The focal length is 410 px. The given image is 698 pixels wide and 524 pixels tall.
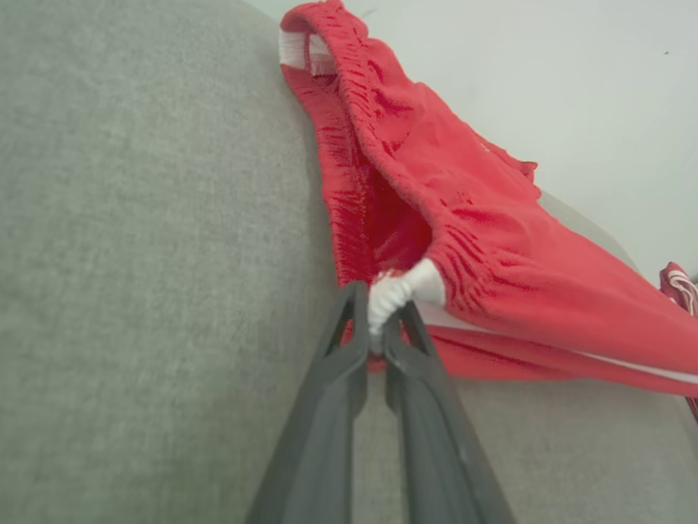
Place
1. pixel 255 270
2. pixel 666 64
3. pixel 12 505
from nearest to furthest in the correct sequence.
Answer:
1. pixel 12 505
2. pixel 255 270
3. pixel 666 64

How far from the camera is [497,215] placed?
0.15 m

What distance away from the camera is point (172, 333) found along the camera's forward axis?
101 mm

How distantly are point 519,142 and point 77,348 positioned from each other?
2.234ft

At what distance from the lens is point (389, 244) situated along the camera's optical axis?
15.6 cm

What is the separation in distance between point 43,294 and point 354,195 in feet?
0.36

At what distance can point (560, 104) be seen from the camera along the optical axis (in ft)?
1.97

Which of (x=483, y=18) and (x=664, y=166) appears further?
(x=664, y=166)

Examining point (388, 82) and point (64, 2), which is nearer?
point (64, 2)

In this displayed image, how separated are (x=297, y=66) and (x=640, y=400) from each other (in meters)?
0.30

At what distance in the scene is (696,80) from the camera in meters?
0.60

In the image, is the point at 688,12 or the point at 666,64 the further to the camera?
the point at 666,64

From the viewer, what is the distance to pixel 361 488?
0.357 feet

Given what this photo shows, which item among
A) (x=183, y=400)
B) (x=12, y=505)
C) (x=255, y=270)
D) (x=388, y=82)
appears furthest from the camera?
(x=388, y=82)

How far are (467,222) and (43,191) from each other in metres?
0.13

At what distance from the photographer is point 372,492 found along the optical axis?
4.34 inches

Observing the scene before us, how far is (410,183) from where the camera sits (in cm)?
14.7

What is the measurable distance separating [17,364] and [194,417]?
37 mm

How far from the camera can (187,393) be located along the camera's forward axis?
0.10 meters

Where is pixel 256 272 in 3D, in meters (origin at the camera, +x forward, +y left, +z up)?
(0.127, 0.028, -0.003)

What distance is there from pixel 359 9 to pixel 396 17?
4.5 centimetres

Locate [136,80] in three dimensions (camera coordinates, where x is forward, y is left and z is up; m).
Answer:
(0.144, 0.074, 0.063)

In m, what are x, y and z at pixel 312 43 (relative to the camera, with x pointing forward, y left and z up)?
(0.211, 0.018, 0.111)
